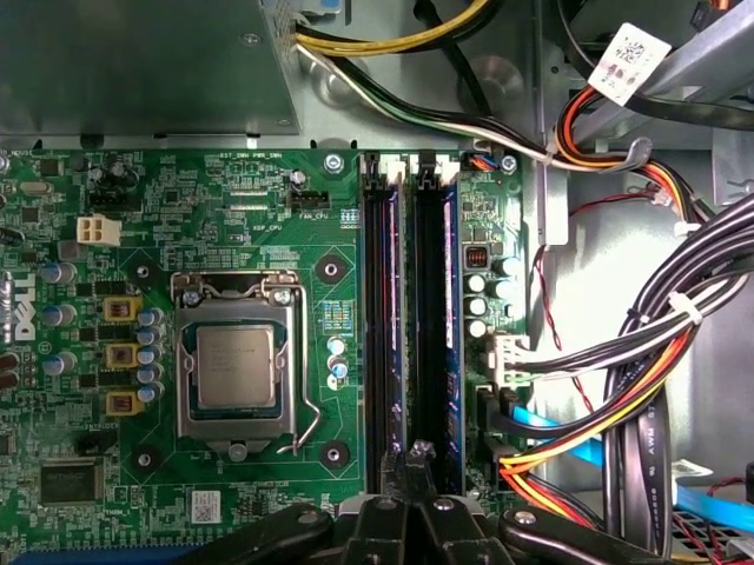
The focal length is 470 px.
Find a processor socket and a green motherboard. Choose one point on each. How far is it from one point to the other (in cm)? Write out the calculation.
Processor socket: at (237, 365), depth ≈ 18.2 cm
Green motherboard: at (237, 212), depth ≈ 18.9 cm
Difference across the image ≈ 6.1 cm
Depth difference = 18.9 - 18.2 = 0.7 cm
Total distance = sqrt(difference across the image^2 + depth difference^2) = sqrt(6.1^2 + 0.7^2) = 6.1 cm
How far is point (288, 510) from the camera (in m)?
0.100
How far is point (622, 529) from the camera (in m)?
0.145
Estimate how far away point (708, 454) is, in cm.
21.6
